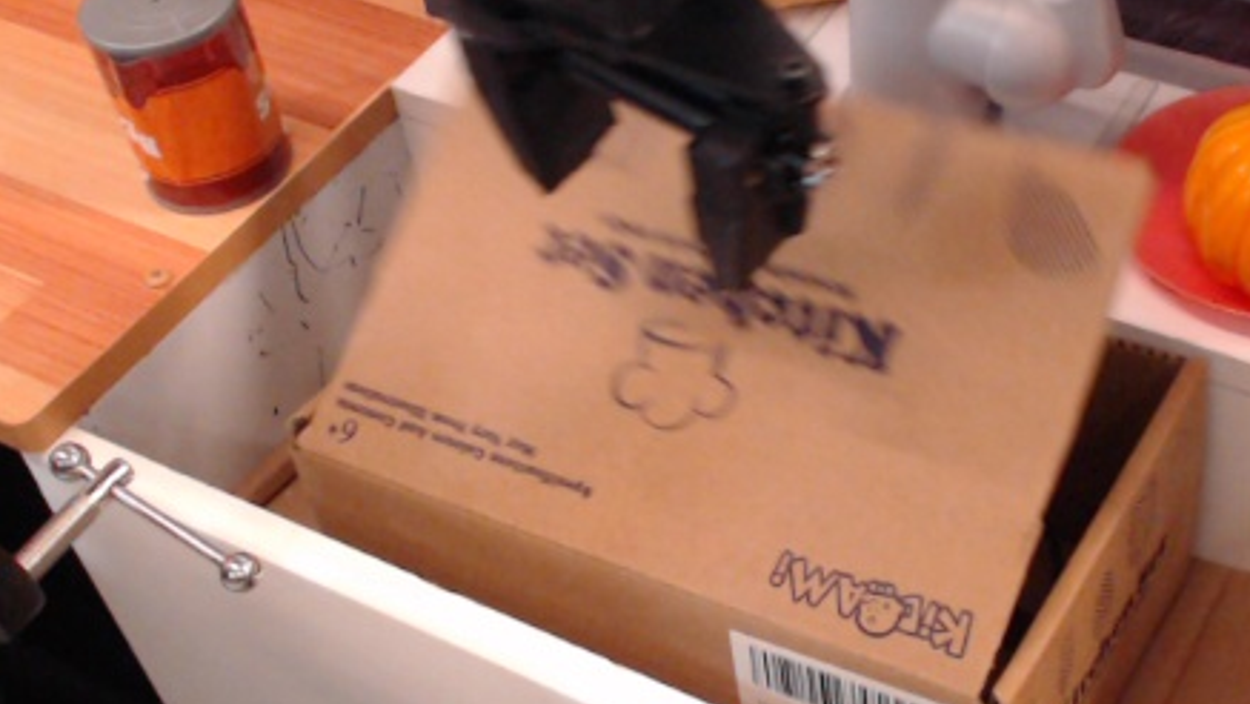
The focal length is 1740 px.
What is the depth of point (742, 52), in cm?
33.7
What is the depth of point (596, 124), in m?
0.413
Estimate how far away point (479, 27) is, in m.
0.369
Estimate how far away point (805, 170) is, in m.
0.344
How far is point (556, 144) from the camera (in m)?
0.404
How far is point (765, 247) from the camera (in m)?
0.387
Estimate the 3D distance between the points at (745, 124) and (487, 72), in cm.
6.9
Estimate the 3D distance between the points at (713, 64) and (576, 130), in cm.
8.1
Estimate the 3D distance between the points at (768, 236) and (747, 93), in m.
0.058
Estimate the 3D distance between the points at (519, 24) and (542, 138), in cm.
3.3
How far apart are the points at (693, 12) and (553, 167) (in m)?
0.077
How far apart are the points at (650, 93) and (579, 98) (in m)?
0.049
